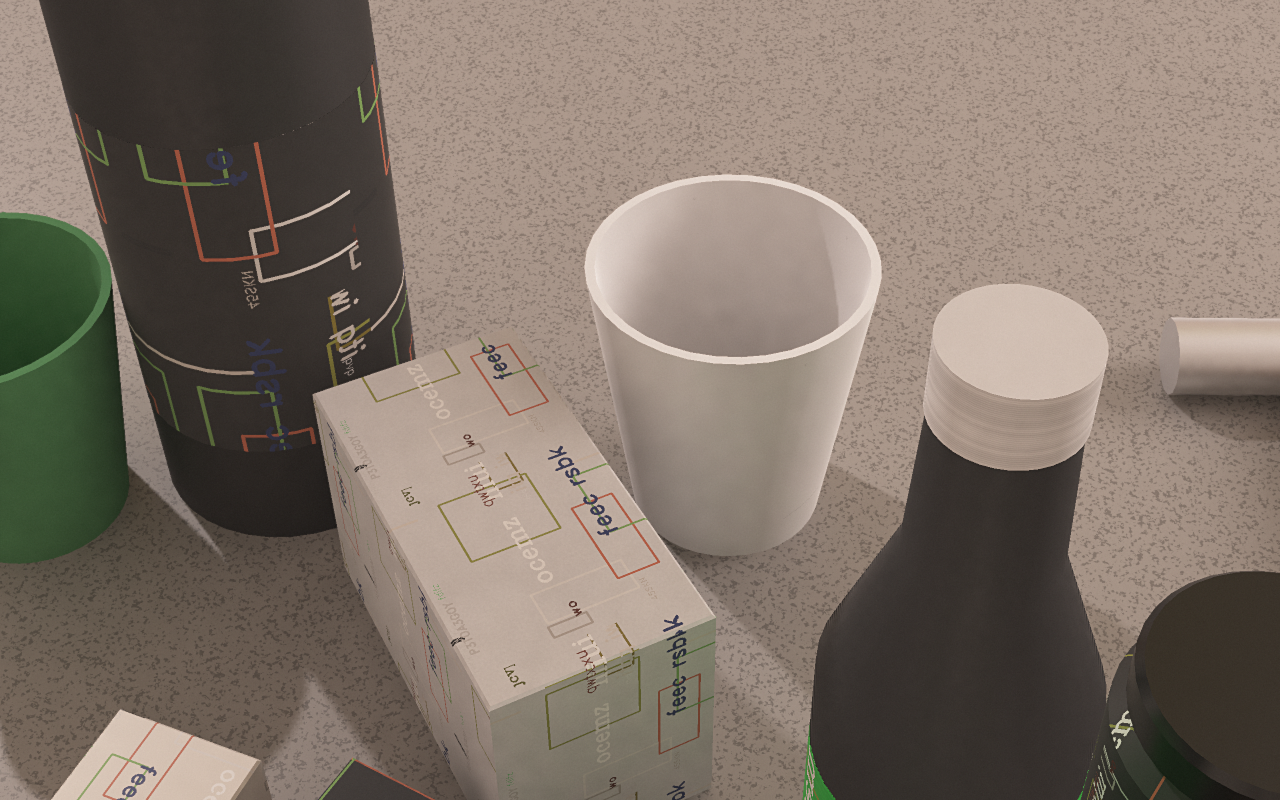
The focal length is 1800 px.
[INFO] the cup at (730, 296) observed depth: 59.2 centimeters.
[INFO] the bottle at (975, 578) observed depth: 33.2 centimeters.
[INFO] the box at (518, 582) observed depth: 47.3 centimeters.
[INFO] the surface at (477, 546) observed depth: 48.2 centimeters.
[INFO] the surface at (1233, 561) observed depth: 57.8 centimeters.
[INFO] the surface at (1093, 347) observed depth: 30.9 centimeters.
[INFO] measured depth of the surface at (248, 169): 49.0 centimeters.
